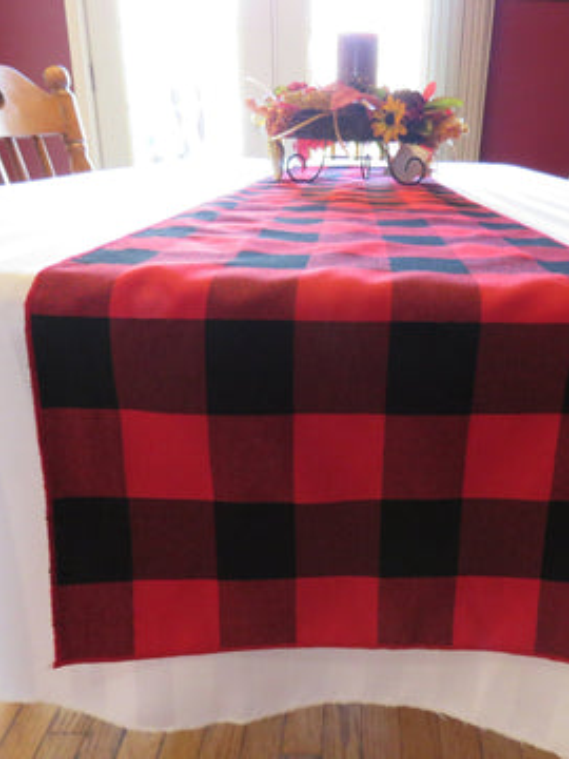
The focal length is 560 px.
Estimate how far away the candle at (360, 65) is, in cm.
107.3
